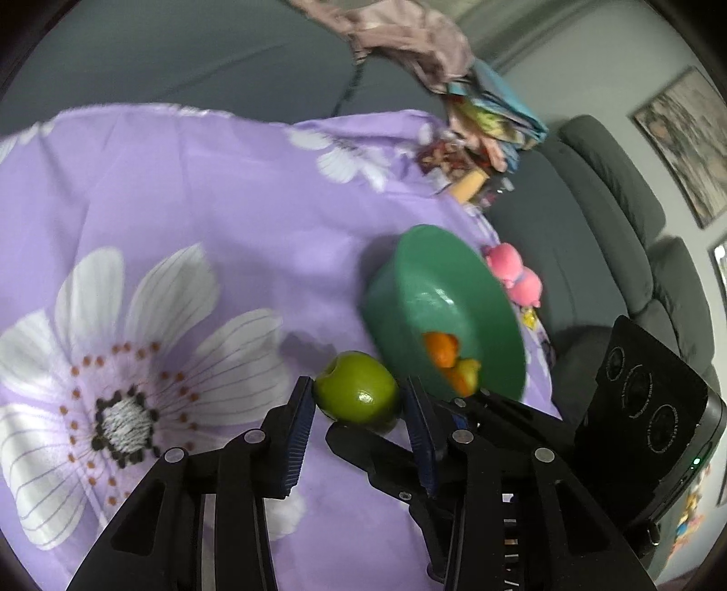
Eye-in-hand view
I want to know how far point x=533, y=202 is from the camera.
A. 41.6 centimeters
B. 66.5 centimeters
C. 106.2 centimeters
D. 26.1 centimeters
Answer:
B
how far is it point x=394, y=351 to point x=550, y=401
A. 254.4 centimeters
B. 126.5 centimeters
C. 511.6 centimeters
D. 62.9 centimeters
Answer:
D
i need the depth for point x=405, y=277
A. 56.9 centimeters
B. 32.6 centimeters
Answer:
B
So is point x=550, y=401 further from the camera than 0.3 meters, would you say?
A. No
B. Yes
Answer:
B
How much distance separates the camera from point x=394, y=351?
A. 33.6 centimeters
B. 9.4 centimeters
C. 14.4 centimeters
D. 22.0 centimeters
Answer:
D
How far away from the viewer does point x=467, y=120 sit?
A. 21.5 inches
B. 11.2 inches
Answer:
A
